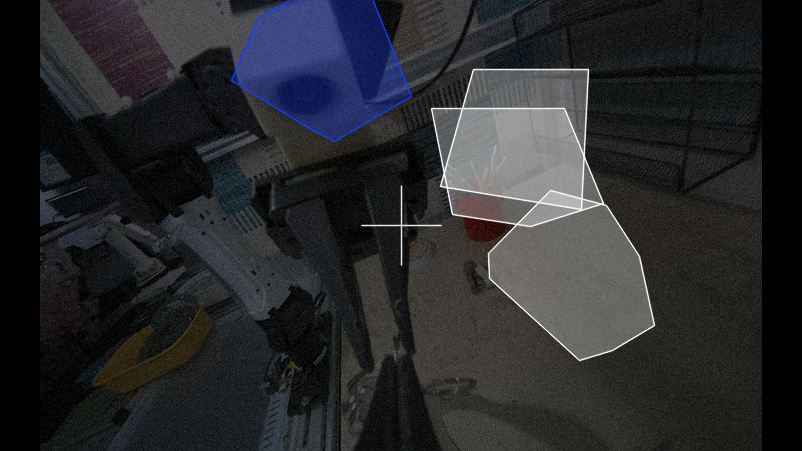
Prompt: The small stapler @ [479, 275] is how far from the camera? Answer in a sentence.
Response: It's roughly 483 mm from the lens.

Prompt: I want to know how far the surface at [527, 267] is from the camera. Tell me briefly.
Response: 483 mm or so.

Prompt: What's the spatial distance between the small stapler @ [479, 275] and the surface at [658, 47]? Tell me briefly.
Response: Around 493 mm, point to point.

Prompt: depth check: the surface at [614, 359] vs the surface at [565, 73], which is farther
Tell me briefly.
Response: The surface at [565, 73].

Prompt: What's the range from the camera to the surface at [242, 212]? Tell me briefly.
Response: 696 mm.

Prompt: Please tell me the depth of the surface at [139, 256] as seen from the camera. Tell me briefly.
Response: 1055 mm or so.

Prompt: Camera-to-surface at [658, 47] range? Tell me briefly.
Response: 448 mm.

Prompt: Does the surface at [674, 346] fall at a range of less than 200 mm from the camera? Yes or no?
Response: no

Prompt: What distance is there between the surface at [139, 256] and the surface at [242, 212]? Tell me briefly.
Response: Roughly 759 mm in a straight line.

